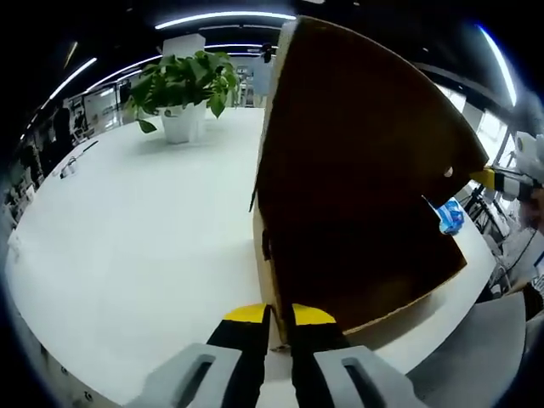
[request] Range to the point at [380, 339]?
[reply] 6.5 in.
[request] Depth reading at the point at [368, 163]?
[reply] 7.0 in.
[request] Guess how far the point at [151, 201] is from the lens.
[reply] 10.6 in.
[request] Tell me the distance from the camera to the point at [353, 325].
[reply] 6.9 in.
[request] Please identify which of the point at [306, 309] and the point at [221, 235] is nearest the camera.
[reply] The point at [306, 309].
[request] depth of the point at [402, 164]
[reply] 7.2 in.
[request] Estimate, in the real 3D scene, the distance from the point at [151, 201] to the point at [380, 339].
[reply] 16.7 in.
